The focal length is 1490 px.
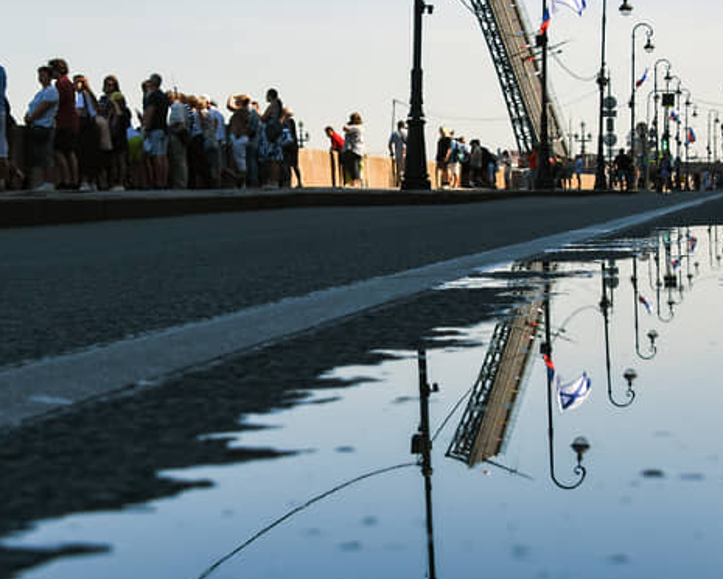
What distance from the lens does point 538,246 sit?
9.47 metres

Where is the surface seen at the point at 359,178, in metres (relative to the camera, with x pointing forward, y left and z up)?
(32.18, 0.03, 2.41)

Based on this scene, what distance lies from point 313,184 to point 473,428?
32.9m

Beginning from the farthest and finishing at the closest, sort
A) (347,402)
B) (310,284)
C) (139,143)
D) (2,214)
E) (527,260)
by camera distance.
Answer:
(139,143) > (2,214) > (527,260) > (310,284) > (347,402)

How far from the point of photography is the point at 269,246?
10165mm

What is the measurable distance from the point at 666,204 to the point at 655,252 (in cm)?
1685

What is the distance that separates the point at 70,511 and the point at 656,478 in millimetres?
787

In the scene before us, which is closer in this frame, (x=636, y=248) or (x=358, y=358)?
(x=358, y=358)

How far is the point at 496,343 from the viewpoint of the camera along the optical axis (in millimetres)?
3846

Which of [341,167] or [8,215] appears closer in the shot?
[8,215]

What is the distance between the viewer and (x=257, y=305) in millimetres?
5370

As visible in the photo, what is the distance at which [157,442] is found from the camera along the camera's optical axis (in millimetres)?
2472

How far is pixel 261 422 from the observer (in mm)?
2670

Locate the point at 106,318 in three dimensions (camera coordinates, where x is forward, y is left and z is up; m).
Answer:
(5.02, 0.86, -0.10)

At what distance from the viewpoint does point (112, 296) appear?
596 cm

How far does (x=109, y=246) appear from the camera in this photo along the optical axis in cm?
1059

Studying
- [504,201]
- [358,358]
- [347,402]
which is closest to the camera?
[347,402]

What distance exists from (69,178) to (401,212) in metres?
4.82

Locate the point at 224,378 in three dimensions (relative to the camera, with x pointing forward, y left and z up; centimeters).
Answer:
(332, 30, -20)

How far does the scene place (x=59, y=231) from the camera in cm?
1390

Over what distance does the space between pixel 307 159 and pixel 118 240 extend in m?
23.4

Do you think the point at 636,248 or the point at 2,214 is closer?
the point at 636,248

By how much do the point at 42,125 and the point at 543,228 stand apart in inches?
280
